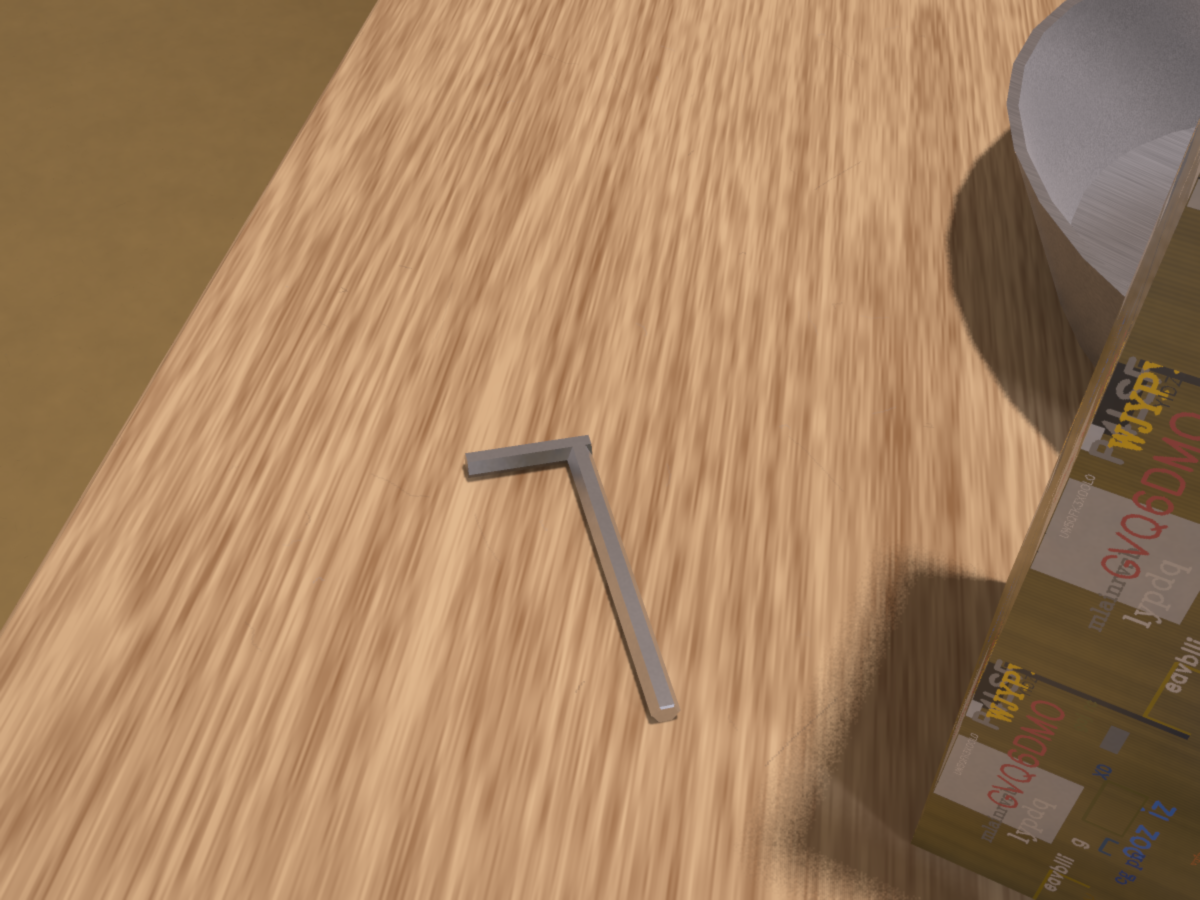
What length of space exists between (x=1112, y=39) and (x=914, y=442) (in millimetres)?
155

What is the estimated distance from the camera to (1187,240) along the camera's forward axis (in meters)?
0.140

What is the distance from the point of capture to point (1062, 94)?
364 millimetres

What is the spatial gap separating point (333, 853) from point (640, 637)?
7.0 cm

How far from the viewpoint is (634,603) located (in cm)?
26.5

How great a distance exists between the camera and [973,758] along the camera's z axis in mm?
212

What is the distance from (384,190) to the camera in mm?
368

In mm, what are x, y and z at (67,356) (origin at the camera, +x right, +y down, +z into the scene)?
(-529, -93, 1316)

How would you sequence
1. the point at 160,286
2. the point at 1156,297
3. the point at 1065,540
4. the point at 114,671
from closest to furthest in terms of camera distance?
the point at 1156,297 < the point at 1065,540 < the point at 114,671 < the point at 160,286

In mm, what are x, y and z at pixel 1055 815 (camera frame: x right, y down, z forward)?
(73, 58, 211)

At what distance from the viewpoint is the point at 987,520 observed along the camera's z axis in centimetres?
29.1

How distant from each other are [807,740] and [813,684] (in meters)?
0.013

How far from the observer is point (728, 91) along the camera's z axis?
41.3cm

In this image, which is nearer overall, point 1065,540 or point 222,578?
point 1065,540

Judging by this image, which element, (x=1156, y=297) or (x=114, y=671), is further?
(x=114, y=671)

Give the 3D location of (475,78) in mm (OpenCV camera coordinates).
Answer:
(-39, -116, 412)

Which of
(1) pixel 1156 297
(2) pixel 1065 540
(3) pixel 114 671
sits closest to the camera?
(1) pixel 1156 297

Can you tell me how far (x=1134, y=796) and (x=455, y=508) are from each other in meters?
0.147

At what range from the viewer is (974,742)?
209 mm

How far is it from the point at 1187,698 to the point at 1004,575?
9.9cm

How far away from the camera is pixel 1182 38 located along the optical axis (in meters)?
0.393

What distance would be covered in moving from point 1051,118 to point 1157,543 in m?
0.220

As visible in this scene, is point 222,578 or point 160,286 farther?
point 160,286
